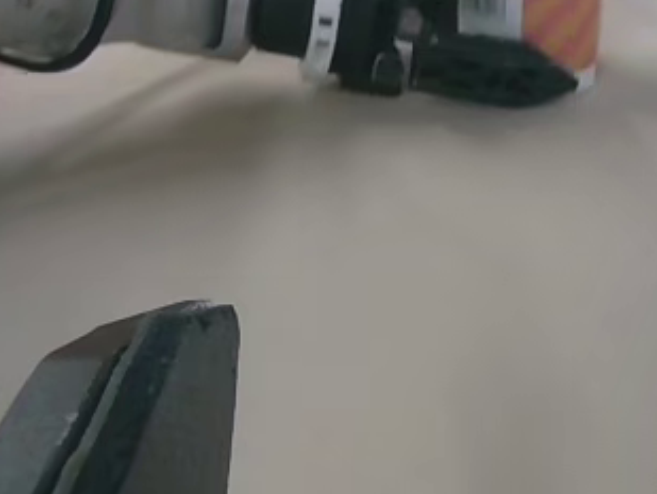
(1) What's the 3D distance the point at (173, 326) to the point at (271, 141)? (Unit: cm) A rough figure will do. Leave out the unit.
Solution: 27
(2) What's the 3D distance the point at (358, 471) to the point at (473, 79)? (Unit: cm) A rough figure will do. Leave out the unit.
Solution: 21
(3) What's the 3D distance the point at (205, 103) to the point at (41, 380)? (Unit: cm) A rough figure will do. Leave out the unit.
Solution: 32
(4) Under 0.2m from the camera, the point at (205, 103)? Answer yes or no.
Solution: no
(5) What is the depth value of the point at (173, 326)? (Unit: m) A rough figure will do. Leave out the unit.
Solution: 0.08
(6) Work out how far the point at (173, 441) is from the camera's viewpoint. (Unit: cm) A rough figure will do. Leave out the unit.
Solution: 8
